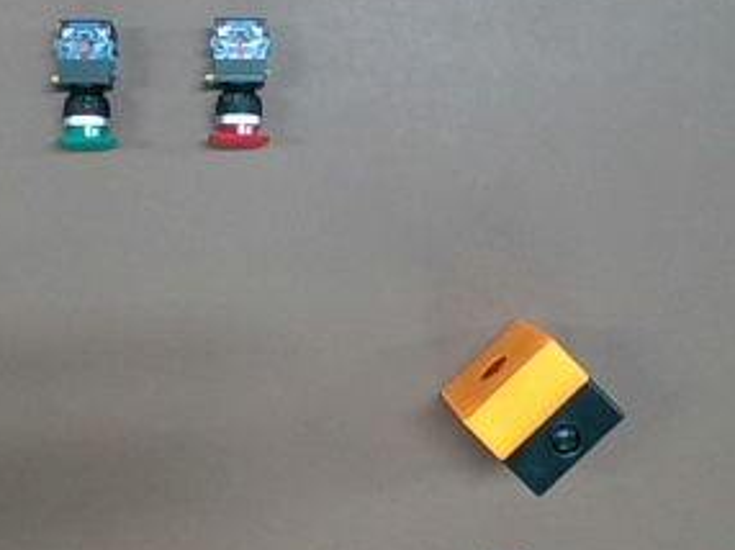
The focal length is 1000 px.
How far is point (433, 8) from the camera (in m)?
0.642
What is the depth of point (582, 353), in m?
0.655
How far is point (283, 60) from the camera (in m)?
0.644
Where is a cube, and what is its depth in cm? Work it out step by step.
Pixel: (522, 397)
Edges: (481, 352), (580, 456)
Size in pixels = sqrt((580 - 481)**2 + (456 - 352)**2) = 144 px
Physical size ~ 9.0 cm
Distance from the camera = focal length * physical size / size in pixels = 1000 * 9.0 / 144 = 62.5 cm
